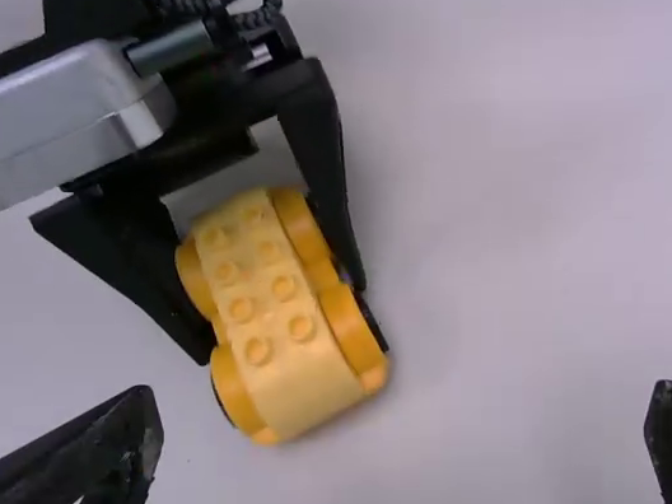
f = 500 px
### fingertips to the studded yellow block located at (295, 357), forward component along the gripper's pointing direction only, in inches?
2.3

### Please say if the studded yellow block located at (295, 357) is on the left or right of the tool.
left

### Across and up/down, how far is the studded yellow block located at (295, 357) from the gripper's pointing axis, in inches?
left: 1.4, down: 1.4

